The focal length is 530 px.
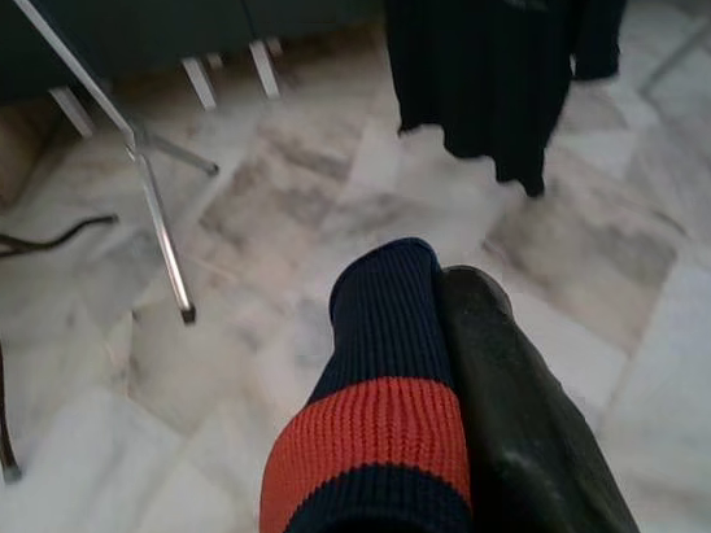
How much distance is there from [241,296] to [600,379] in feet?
2.15

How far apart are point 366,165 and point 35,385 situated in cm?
83.0

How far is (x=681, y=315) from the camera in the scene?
871 mm

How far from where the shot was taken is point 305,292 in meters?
1.02

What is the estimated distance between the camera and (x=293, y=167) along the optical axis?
4.092ft

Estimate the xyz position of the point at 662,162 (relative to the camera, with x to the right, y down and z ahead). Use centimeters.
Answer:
(61.8, -21.0, 106.0)

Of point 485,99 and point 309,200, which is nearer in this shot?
point 485,99

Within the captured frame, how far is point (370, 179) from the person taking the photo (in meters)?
1.18

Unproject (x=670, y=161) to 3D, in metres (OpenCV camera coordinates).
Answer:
(0.632, -0.212, 1.057)

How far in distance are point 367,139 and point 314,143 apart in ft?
0.44

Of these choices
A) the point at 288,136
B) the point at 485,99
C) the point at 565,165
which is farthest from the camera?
the point at 288,136

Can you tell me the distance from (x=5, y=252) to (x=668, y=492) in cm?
120.0

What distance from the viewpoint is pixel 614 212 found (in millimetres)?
1009

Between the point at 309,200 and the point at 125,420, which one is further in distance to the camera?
the point at 309,200

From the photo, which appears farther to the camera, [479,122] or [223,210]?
[223,210]

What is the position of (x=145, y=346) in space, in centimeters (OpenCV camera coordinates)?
(-41.2, 15.8, 101.1)

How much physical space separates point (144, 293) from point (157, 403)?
263 millimetres

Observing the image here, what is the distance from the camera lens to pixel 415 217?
1082 mm

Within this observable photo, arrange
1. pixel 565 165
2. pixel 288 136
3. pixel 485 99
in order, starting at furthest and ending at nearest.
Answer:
1. pixel 288 136
2. pixel 565 165
3. pixel 485 99

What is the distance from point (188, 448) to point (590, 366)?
0.67 meters

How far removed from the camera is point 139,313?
1063 millimetres

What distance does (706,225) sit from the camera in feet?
3.15

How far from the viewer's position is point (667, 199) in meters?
1.01
